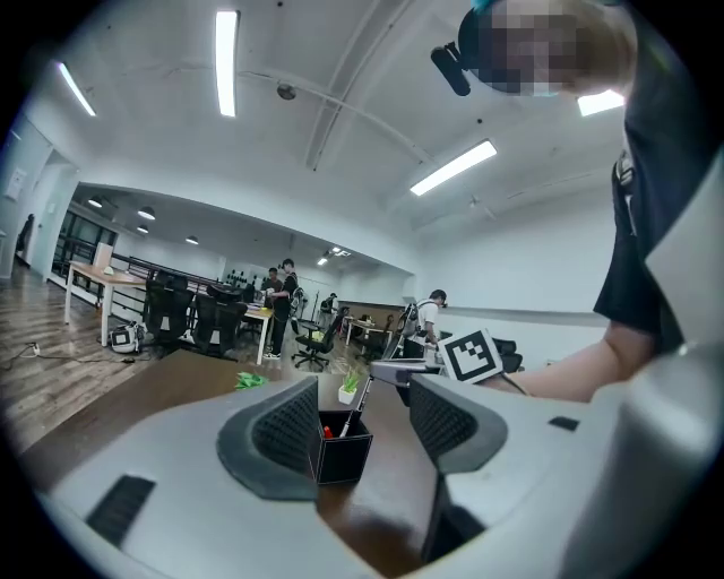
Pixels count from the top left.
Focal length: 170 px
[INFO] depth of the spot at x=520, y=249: 206.5 centimetres.
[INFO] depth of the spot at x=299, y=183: 269.3 centimetres.
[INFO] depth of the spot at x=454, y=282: 307.0 centimetres.
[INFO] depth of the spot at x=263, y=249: 463.2 centimetres.
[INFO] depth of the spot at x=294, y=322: 281.2 centimetres.
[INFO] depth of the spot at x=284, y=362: 257.5 centimetres.
